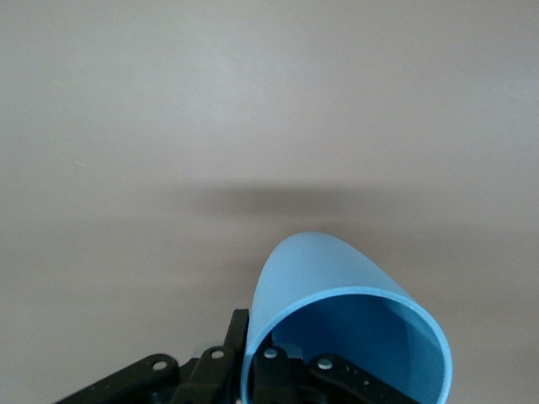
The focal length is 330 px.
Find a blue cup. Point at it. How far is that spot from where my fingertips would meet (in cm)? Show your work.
Where the fingertips would meet: pixel (251, 328), depth ≈ 16.4 cm
Blue cup: pixel (326, 319), depth ≈ 20.7 cm
Ahead = object depth − fingertip depth = 20.7 − 16.4 = 4.3 cm
Right of the fingertips ≈ 4.5 cm
Down from the fingertips ≈ 1.0 cm
Distance = √(ahead² + right² + down²) = √(4.3² + 4.5² + 1.0²) = 6.3 cm
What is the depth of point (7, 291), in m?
0.34
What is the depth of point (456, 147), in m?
0.33
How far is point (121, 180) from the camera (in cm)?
31.9
